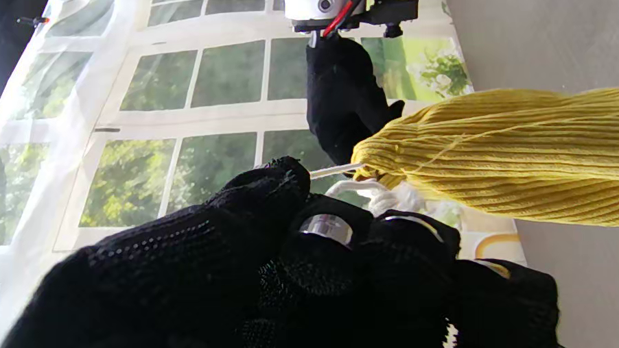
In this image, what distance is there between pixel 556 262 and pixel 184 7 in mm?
909

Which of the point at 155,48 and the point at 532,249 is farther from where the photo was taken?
the point at 155,48

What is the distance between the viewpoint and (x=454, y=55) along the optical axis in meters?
0.798

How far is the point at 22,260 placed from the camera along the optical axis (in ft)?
1.908

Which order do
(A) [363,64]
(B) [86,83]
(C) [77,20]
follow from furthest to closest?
(C) [77,20], (B) [86,83], (A) [363,64]

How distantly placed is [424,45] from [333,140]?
0.536 meters

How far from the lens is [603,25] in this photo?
0.402 m

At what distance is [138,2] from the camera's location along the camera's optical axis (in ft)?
3.076

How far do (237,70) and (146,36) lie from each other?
27.6cm

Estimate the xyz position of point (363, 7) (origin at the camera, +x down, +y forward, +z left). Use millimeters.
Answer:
(-149, 347, -47)

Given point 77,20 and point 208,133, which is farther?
point 77,20

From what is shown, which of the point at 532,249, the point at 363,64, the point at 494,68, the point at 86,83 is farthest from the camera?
the point at 86,83

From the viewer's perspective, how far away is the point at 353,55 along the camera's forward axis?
1.205 ft

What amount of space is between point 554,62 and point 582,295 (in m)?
0.269

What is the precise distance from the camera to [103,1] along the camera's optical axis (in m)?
0.951

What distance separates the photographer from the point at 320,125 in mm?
378

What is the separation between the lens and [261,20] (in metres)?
0.873

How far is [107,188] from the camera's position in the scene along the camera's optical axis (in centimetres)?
64.1

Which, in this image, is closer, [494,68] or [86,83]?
[494,68]

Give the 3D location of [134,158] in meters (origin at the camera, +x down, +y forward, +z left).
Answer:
(-0.029, 0.671, 0.332)

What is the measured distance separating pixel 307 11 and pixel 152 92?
0.538 metres

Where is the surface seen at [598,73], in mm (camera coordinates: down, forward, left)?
(-100, 415, -283)

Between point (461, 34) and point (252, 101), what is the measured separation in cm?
44.2
